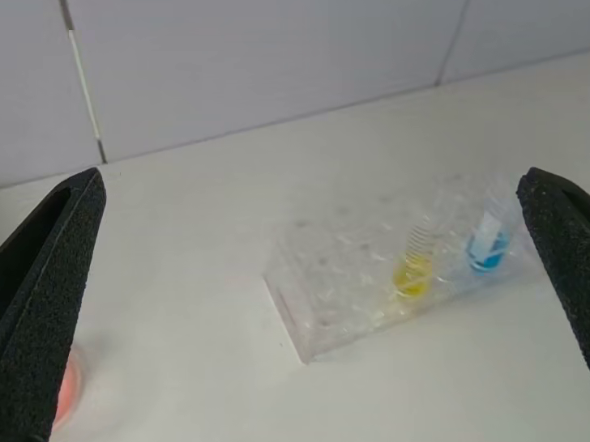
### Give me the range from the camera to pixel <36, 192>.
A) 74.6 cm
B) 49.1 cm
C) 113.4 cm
B) 49.1 cm

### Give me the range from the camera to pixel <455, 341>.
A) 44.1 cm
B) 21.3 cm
A) 44.1 cm

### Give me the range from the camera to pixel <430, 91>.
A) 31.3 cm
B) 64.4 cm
B) 64.4 cm

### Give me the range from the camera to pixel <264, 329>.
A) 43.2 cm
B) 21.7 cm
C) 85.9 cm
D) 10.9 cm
A) 43.2 cm

